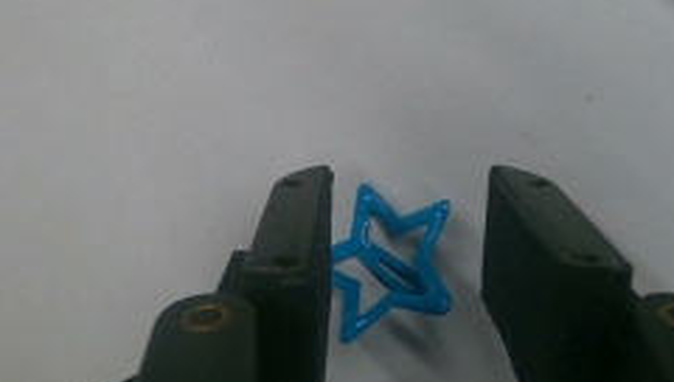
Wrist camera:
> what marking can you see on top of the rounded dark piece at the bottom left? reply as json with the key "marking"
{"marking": "brass-coloured ring"}
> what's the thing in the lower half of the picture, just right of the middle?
a blue star-shaped clip
> Determine whether the point at [144, 51] is positioned at a distance of less than 0.07 meters from the camera. Return a boolean.
False
> For this image, determine the depth of the small blue star-shaped paper clip located at [391, 265].
Its depth is about 0.118 meters.
> What's the z-distance of the point at [285, 80] from the camera?
Roughly 0.129 meters.
> Measured from the camera, is the point at [307, 248] farther than the point at [35, 195]? Return a boolean.
False
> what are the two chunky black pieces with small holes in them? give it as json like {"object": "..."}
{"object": "gripper jaws"}
